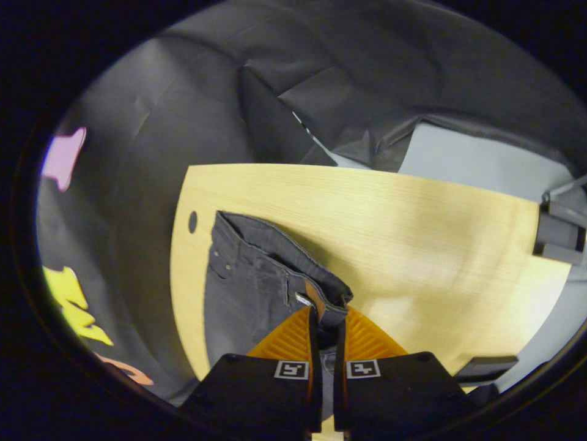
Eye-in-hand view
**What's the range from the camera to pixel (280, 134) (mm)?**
729 mm

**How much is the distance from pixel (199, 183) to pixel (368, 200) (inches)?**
14.3 in

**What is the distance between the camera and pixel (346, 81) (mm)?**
543 mm

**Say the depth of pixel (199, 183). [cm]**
38.9 cm

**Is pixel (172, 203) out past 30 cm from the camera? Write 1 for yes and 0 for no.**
1

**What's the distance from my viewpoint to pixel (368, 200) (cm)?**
16.1 cm

